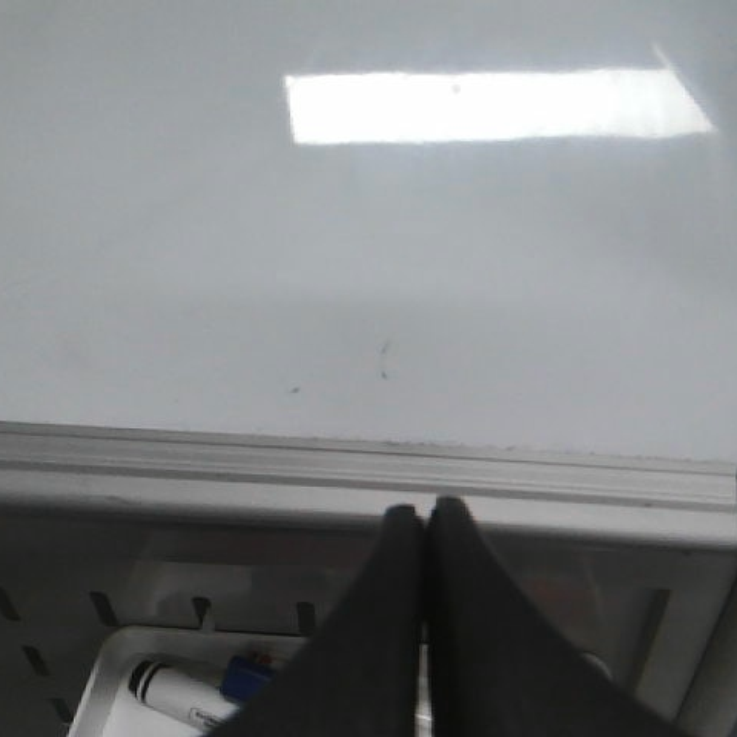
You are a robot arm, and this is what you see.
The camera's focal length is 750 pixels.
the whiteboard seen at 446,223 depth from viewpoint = 183 millimetres
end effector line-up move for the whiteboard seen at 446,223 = right by 5 millimetres, up by 36 millimetres
